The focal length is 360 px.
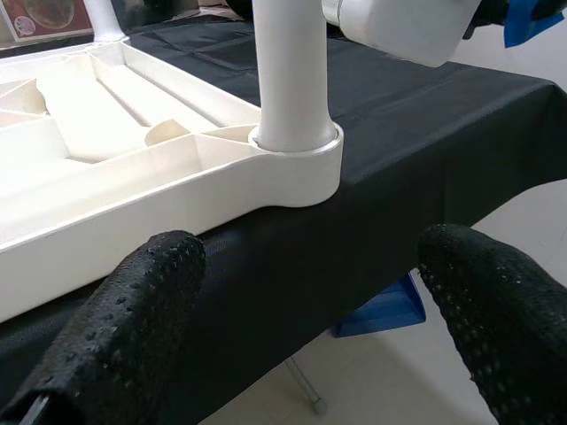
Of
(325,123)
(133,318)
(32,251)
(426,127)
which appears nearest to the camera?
(133,318)

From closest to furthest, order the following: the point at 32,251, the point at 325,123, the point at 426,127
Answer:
1. the point at 32,251
2. the point at 325,123
3. the point at 426,127

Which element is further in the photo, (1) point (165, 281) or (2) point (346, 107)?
(2) point (346, 107)

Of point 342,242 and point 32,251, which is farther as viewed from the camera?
point 342,242

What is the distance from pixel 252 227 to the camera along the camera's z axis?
0.224 metres

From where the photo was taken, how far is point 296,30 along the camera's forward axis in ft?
0.577

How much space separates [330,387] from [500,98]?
745 millimetres

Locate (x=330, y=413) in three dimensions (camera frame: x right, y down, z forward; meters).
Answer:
(0.105, 0.462, 0.816)

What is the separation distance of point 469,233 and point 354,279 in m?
0.187

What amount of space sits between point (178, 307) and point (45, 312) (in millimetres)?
144

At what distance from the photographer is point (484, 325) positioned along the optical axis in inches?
2.84

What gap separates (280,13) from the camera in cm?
17.2

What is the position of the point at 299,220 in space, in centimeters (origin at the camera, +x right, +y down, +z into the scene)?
(1.0, 0.6, 23.1)

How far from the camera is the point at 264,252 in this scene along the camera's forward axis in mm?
217

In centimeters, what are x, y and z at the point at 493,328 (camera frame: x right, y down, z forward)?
(4.1, 2.3, 6.9)

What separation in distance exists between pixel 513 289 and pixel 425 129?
0.917 ft

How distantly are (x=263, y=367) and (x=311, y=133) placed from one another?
16.0cm

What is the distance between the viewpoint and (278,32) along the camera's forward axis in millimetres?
177

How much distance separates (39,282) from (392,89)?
1.243 ft

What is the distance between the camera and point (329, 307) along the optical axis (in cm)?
26.1

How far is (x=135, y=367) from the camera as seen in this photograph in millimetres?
61

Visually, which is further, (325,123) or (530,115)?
(530,115)

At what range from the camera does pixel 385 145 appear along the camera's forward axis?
29.9cm
